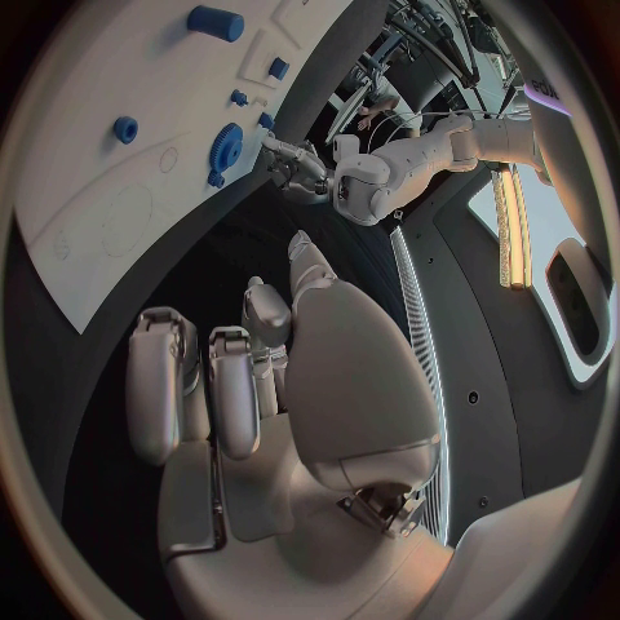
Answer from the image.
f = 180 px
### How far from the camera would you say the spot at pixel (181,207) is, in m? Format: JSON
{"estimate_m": 0.190}

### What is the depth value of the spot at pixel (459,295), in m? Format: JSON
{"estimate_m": 1.244}

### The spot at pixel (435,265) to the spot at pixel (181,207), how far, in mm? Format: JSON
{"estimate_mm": 2156}

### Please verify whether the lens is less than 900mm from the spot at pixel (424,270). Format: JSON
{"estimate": false}

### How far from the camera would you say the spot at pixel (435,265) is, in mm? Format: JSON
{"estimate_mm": 1584}

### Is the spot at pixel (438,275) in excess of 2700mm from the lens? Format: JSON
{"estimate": false}

